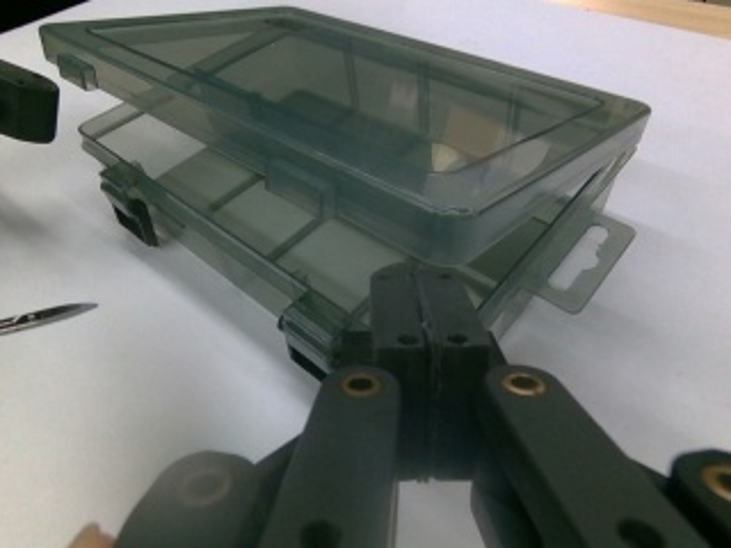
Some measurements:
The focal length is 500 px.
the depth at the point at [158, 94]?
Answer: 15.5 cm
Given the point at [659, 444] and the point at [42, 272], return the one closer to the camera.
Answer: the point at [659, 444]
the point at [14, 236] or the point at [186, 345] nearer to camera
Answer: the point at [186, 345]
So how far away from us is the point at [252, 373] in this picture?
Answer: 17.5 cm
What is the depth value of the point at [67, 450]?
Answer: 16.2 cm
